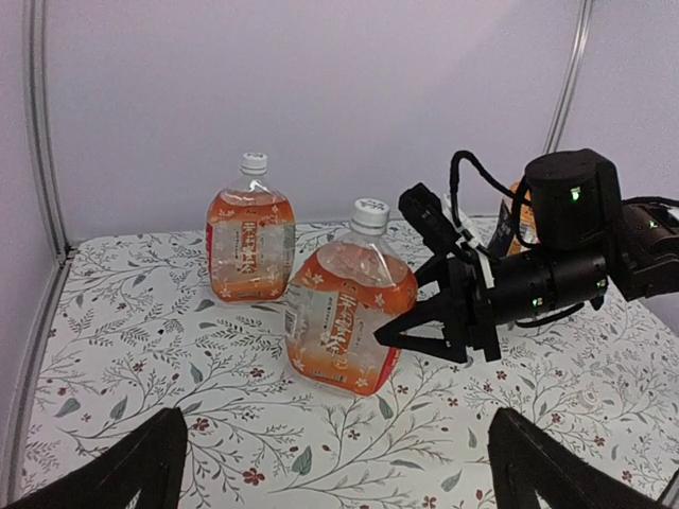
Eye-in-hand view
Question: Measured from the camera, what are the coordinates of the bottle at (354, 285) along x right, y down, z forward? Please use m.
Answer: (0.016, 0.030, 0.300)

